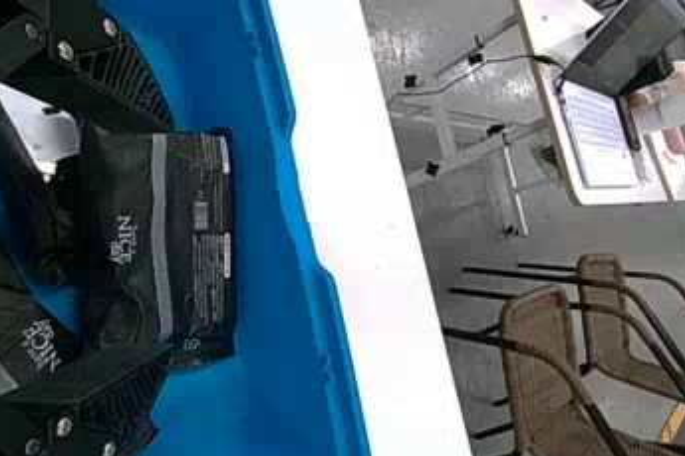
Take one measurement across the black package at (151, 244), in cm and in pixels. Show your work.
True size ~ 7.2 cm
Endpoints: (83, 247), (232, 242)
Size in pixels = sqrt((232 - 83)**2 + (247 - 242)**2) = 149 px
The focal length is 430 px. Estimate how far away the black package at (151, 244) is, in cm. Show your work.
Depth = focal length * true size / size in pixels = 430 * 7.2 / 149 = 20.8 cm
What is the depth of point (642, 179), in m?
1.167
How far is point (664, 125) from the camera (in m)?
1.163
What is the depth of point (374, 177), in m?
0.389
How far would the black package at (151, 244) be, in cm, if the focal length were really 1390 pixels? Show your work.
Depth = focal length * true size / size in pixels = 1390 * 7.2 / 149 = 67.2 cm
